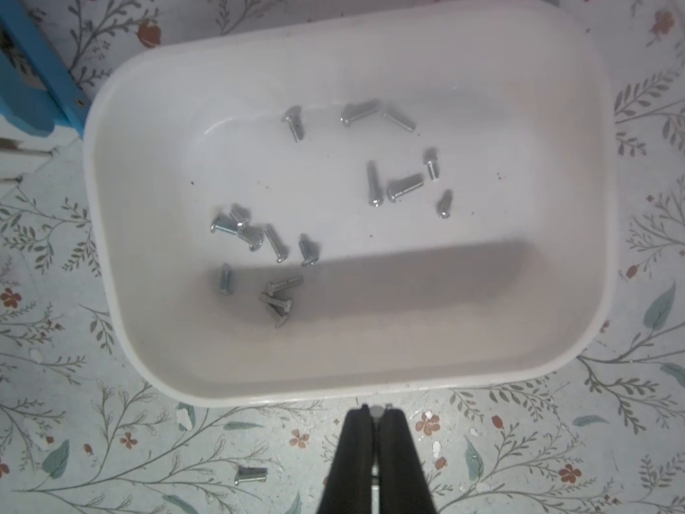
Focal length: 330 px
(1) Estimate depth: the point at 518,319. Reply in plain English.
Solution: Estimated at 18.7 cm.
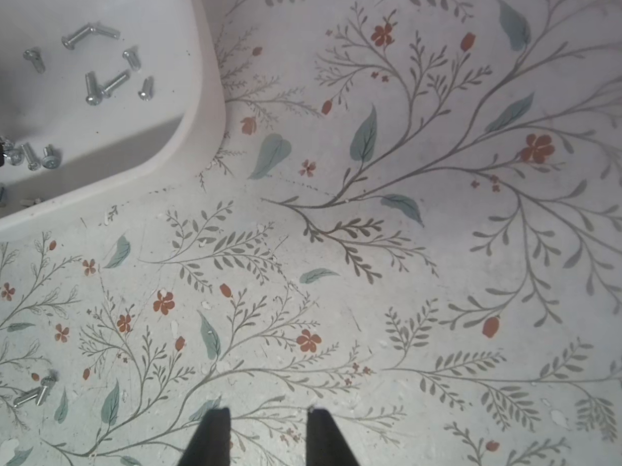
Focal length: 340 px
(2) Estimate depth: the point at 513,290. Reply in plain English.
Solution: Estimated at 20.3 cm.
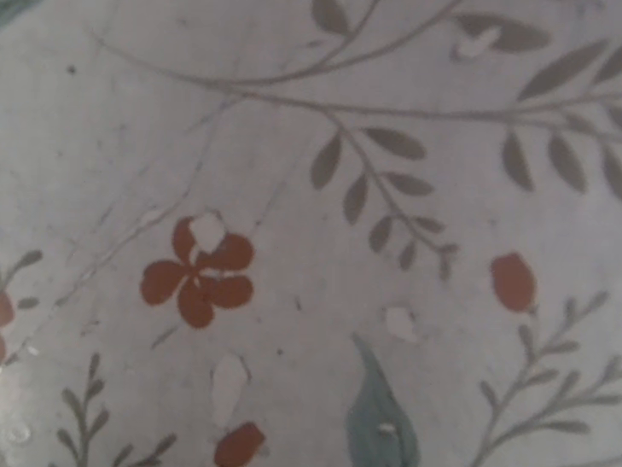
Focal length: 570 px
(3) Estimate depth: the point at 64,462. Reply in plain English.
Solution: Estimated at 9.1 cm.
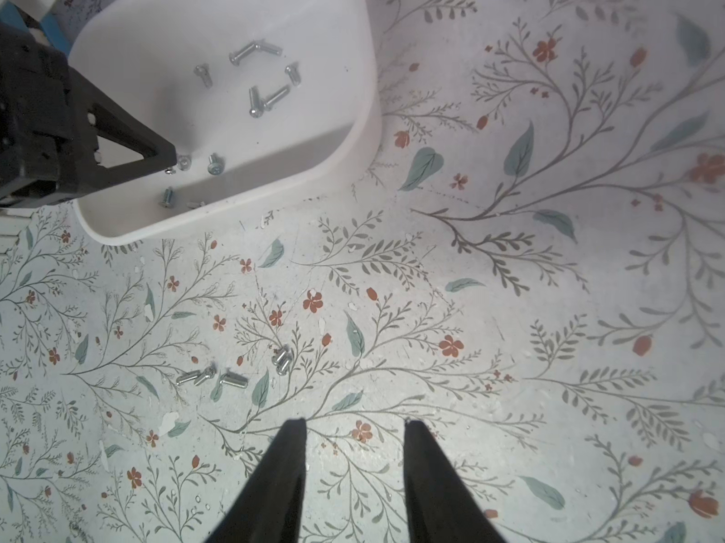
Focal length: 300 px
(4) Estimate depth: the point at 431,359. Reply in plain English.
Solution: Estimated at 21.3 cm.
